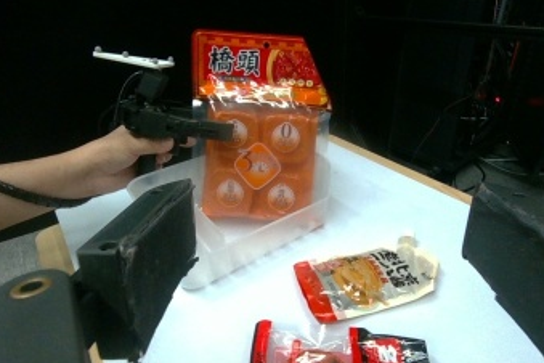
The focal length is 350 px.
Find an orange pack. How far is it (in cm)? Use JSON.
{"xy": [259, 85], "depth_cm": 47.2}
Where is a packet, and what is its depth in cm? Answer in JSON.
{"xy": [355, 285], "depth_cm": 37.2}
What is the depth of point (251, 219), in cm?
50.6
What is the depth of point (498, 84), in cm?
187.4
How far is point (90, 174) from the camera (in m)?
0.418
